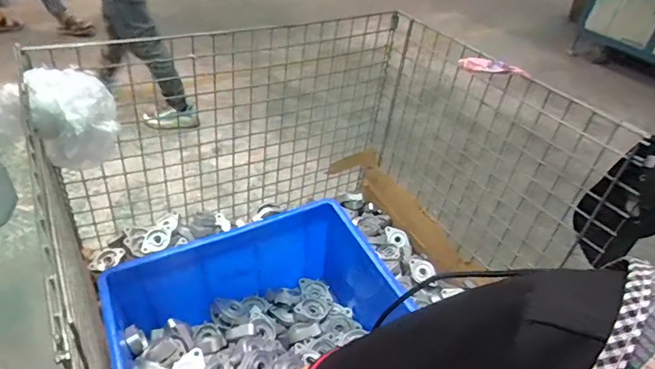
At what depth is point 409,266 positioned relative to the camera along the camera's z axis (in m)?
1.41

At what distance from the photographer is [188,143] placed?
121.6 cm

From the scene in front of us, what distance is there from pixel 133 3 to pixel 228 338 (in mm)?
1511

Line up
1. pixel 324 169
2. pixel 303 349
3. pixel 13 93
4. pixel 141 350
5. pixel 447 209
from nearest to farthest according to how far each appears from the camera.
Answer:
pixel 13 93 < pixel 141 350 < pixel 303 349 < pixel 447 209 < pixel 324 169

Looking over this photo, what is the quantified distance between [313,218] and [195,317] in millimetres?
376

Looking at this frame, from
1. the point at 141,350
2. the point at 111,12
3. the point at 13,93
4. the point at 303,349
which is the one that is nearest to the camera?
the point at 13,93

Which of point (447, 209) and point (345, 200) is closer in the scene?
point (447, 209)

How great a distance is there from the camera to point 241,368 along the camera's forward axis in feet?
2.75

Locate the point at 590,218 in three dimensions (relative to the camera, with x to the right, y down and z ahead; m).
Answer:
(0.586, 0.078, 1.085)

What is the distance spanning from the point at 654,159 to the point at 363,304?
26.18 inches

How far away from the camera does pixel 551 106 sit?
107.7 cm

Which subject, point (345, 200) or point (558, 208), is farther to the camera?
point (345, 200)

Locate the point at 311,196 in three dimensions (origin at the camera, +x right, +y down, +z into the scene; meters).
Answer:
(-0.062, 0.042, 1.640)

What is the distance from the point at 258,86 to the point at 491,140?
61.9cm

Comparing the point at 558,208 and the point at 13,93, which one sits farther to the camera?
the point at 558,208

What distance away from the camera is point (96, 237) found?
1239mm

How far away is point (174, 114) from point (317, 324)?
0.62m

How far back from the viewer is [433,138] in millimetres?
1434

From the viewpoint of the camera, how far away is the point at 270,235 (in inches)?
42.64

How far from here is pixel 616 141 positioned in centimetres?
98.7

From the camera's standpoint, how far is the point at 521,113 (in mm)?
1134

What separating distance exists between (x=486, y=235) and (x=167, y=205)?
907mm

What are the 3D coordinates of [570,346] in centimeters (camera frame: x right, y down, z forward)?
(9.2, 6.2, 18.2)
